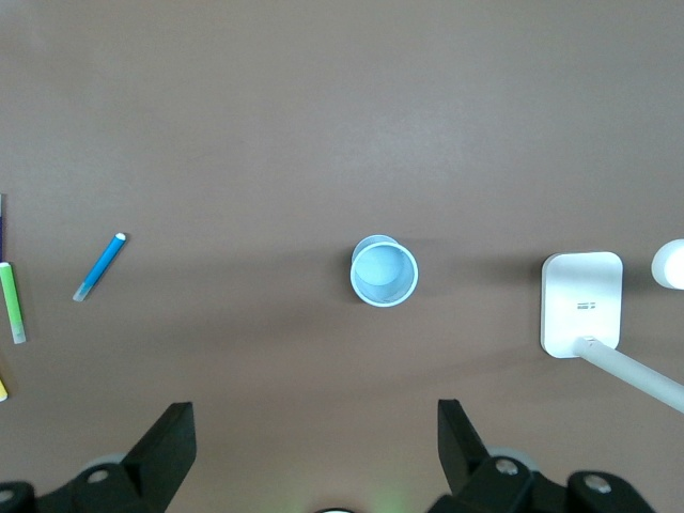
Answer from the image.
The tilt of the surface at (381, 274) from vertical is 89 degrees.
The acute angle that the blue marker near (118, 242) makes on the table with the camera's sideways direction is 50 degrees.
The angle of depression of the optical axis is 82 degrees.
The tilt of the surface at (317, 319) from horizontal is 0 degrees.
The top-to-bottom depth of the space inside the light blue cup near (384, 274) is 9.1 centimetres.
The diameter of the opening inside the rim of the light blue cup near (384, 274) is 8.2 centimetres.
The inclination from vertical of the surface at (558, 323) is 86 degrees.
